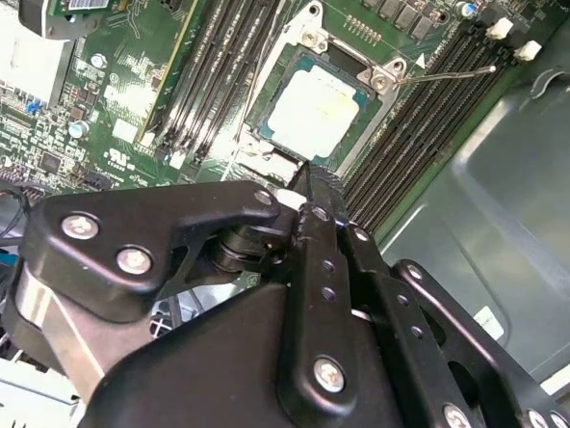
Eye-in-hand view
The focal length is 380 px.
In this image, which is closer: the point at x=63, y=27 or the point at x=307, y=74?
The point at x=63, y=27.
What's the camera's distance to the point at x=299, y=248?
10.1 centimeters.
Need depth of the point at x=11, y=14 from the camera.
20.1 centimeters.
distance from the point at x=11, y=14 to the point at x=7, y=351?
19.7 centimeters.
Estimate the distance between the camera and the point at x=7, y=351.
23.8 centimeters.
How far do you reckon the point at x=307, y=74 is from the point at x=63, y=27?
11.9 centimeters.
